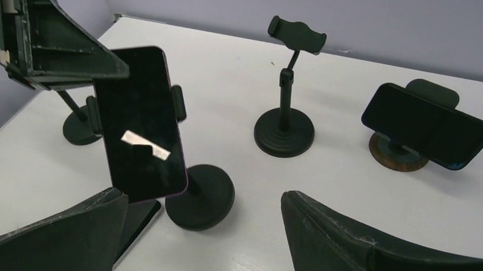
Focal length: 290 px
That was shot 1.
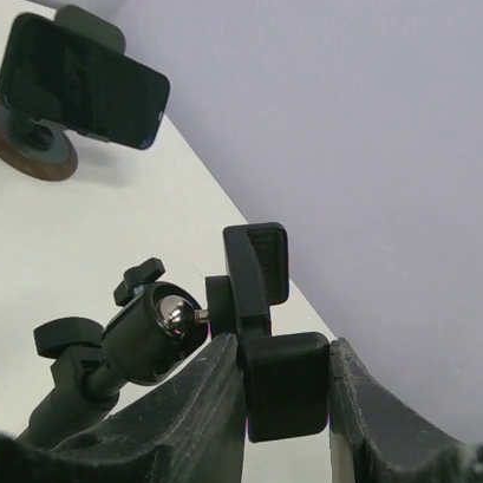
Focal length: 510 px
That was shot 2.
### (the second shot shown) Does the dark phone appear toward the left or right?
Left

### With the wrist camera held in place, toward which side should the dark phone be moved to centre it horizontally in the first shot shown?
Left

